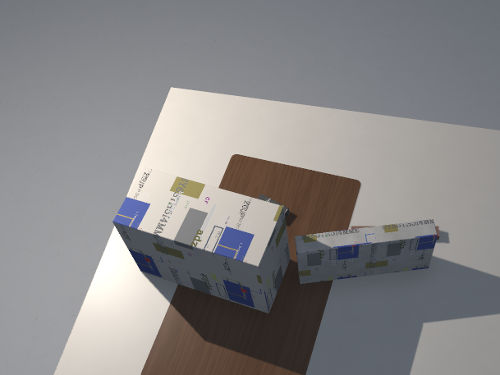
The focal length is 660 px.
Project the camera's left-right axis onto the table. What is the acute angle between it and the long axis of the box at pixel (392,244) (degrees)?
5
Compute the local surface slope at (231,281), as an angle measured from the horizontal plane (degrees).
90
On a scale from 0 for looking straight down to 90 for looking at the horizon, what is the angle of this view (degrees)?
33
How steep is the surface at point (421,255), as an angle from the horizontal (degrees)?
90
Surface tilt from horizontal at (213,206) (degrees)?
0
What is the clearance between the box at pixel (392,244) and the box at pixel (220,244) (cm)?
1.9
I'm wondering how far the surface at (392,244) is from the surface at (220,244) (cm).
27.2
